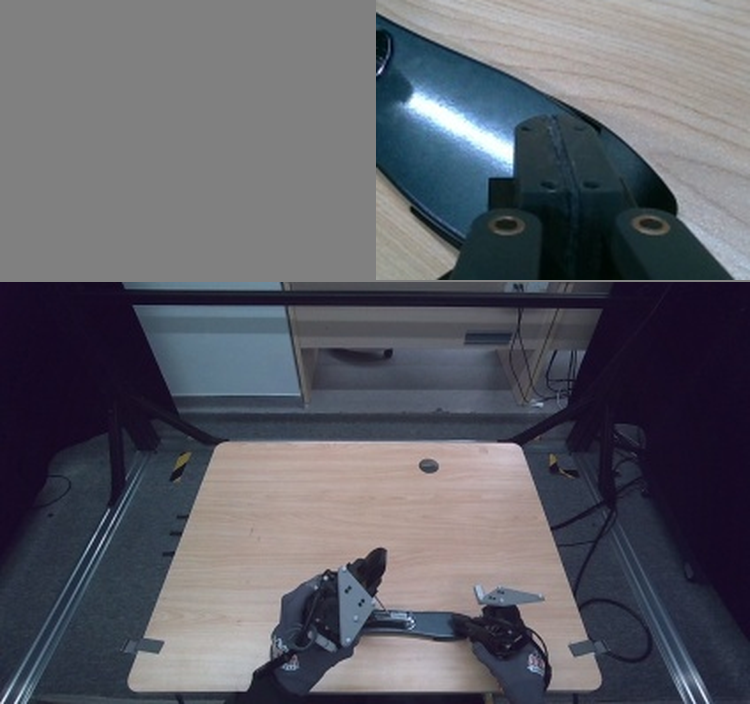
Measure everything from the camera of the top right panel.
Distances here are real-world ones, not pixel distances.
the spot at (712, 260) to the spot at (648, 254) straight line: 0.008 m
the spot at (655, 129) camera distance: 0.133 m
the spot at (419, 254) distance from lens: 0.127 m
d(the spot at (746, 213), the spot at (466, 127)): 0.078 m
